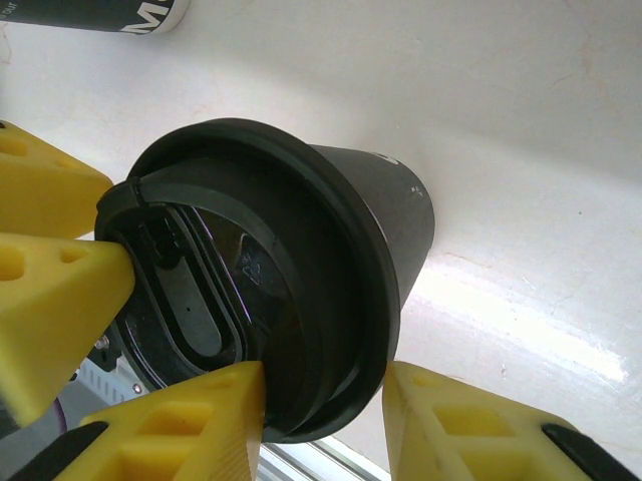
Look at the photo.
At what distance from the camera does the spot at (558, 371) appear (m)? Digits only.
0.17

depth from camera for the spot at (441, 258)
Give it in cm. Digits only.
19

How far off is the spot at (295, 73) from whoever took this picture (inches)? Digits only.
8

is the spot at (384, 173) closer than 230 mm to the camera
Yes

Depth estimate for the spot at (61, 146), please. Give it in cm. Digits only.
31

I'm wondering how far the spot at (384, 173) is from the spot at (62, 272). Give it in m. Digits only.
0.10

